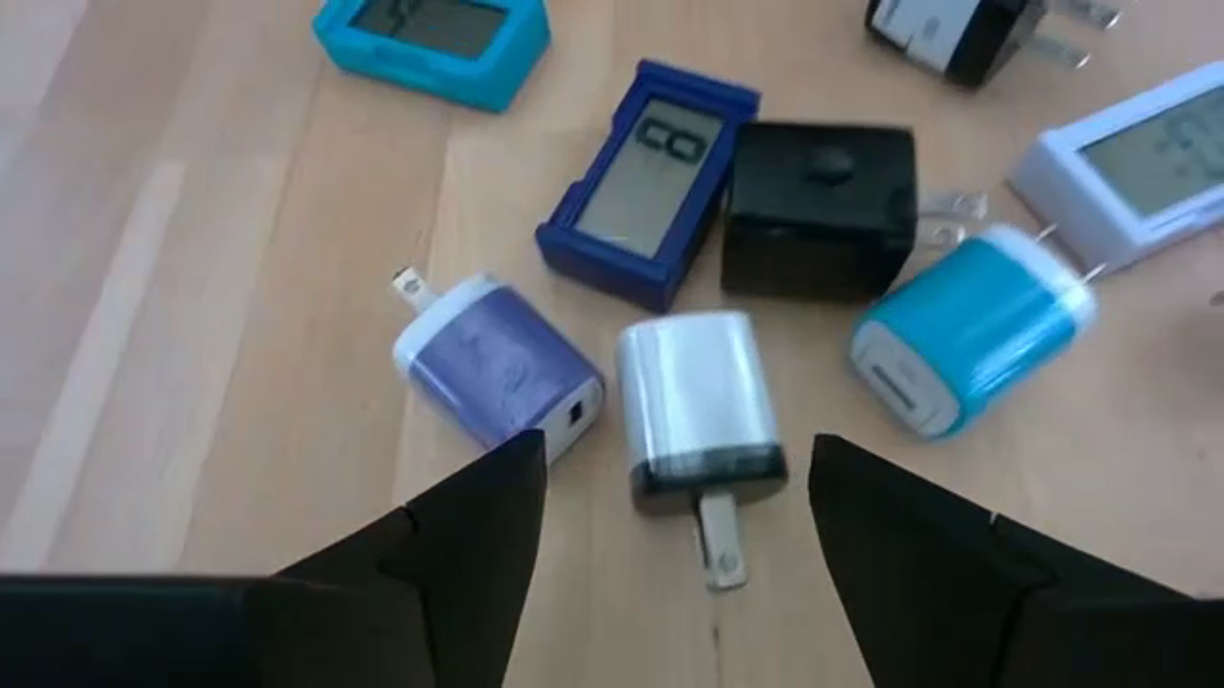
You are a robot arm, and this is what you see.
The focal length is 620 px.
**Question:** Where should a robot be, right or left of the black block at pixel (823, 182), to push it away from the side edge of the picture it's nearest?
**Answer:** right

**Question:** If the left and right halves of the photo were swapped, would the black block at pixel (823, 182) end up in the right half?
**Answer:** no

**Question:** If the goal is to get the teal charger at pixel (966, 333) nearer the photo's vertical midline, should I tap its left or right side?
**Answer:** right

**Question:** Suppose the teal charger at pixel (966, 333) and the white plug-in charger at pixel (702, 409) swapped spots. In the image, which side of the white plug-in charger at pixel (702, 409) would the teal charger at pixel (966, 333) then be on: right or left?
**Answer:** left

